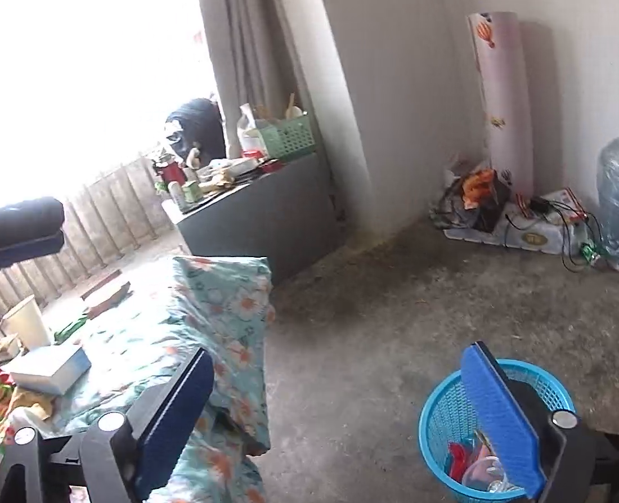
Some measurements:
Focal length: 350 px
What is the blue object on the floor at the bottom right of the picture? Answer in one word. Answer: Basket
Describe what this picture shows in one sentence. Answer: A two-fingered gripper is held in a room with a bare grey floor, with a flowered cloth on the left, a cluttered grey cabinet by a bright window, and a blue basket on the floor to the right.
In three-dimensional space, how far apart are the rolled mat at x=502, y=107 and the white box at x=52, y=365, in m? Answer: 1.343
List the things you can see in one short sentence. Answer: There is a flower-patterned cloth, a white box, a grey cabinet with a green basket on it, a curtain, a pink roll, black cables and a blue basket.
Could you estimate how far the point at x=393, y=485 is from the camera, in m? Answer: 0.572
